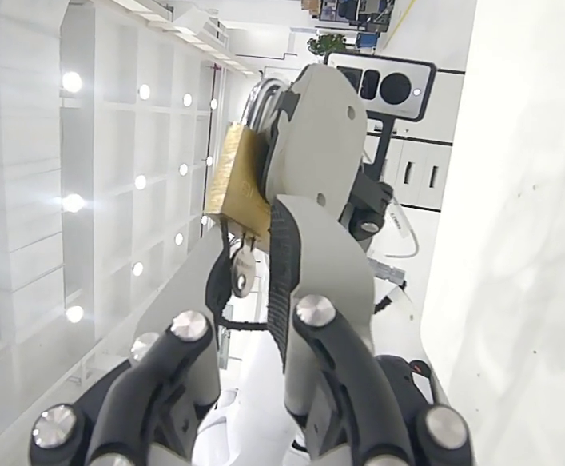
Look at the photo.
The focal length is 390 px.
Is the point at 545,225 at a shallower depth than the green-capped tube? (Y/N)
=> not visible
